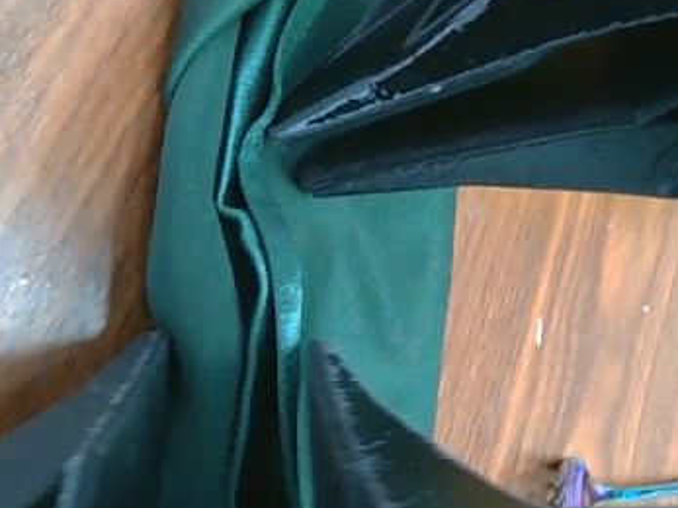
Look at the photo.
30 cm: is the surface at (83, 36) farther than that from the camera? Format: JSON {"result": false}
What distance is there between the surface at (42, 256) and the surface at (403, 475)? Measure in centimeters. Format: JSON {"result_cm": 8.2}
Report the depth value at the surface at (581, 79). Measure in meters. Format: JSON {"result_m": 0.131}
